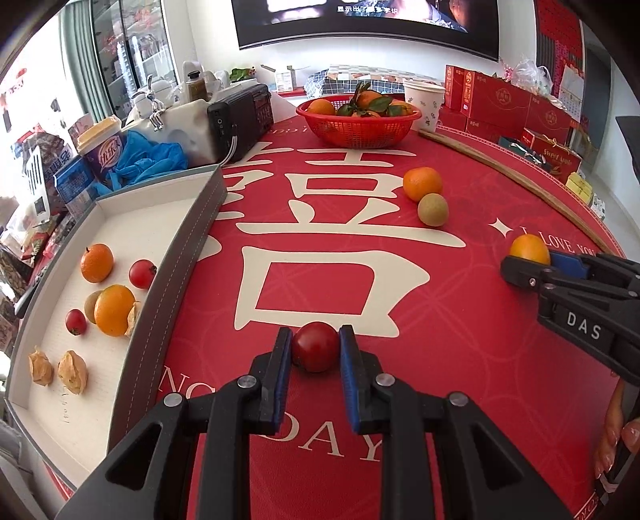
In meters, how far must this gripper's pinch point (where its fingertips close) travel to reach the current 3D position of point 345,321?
0.020

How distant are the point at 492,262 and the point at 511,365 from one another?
8.1 centimetres

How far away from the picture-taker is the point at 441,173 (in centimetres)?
23.4

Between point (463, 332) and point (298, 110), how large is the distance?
30.7cm

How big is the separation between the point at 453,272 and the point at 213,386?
0.543 feet

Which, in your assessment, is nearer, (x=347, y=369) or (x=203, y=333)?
(x=347, y=369)

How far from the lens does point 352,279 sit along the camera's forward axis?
153mm

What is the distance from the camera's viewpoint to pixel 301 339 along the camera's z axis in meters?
0.107

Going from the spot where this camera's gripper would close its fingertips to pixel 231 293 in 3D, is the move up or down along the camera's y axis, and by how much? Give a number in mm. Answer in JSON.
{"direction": "up", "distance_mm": 22}

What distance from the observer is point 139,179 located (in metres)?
0.227

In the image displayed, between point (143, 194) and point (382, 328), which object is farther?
point (143, 194)

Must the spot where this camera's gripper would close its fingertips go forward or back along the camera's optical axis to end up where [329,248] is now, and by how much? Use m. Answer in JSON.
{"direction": "forward", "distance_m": 0.042}

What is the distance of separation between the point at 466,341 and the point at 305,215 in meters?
0.152

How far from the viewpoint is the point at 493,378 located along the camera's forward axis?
3.95 inches

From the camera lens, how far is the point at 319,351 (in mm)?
105

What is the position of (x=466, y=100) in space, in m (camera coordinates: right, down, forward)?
(0.836, -0.950, 0.898)

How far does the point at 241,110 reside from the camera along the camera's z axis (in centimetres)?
25.9

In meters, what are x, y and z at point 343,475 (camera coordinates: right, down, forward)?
(0.013, 0.092, 0.083)

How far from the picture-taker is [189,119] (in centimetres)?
23.7

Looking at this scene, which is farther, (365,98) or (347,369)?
(365,98)

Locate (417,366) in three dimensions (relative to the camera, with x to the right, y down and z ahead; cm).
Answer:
(5.3, 4.8, 11.3)

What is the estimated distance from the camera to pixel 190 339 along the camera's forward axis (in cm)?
13.5

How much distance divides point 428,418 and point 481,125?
1.497 metres

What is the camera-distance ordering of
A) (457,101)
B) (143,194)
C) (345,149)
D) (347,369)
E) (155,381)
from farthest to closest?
(457,101) → (345,149) → (143,194) → (155,381) → (347,369)

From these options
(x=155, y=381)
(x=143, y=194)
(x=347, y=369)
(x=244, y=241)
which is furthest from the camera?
(x=143, y=194)

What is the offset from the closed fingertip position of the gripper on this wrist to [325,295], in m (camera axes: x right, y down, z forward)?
(0.007, -0.022, 0.017)

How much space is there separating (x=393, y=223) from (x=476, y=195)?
0.115 meters
